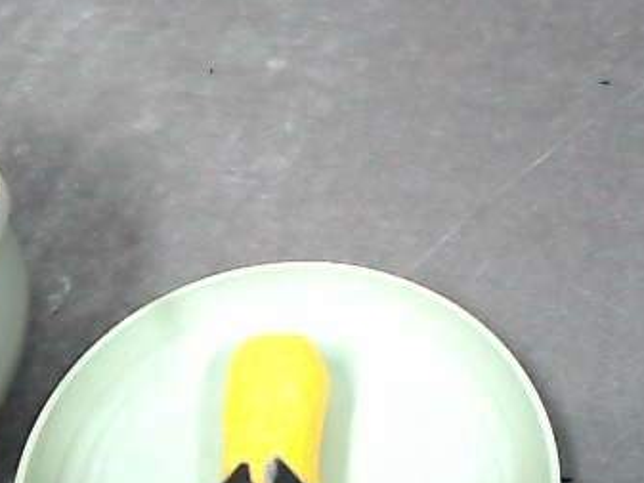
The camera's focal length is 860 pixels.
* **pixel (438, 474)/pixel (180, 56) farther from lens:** pixel (180, 56)
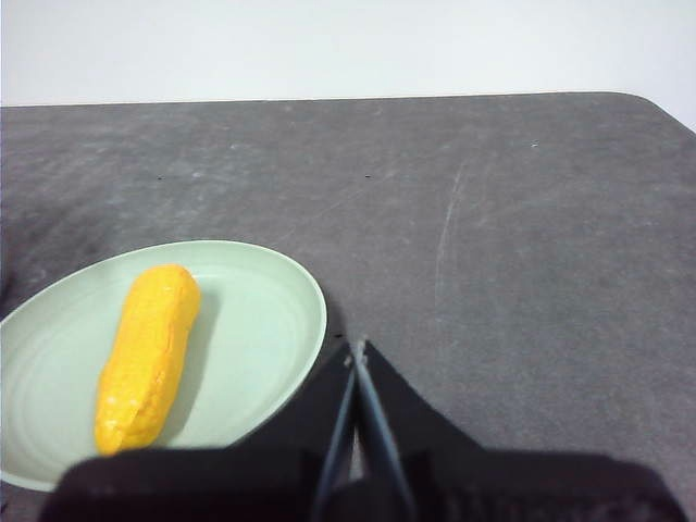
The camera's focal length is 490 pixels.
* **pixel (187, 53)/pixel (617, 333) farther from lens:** pixel (187, 53)
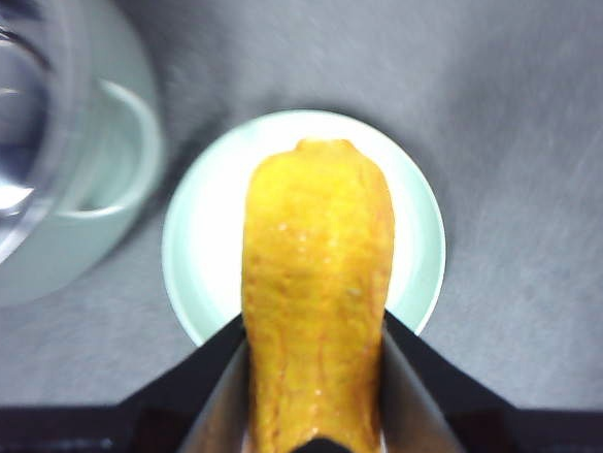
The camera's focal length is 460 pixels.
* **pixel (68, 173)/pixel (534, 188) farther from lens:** pixel (534, 188)
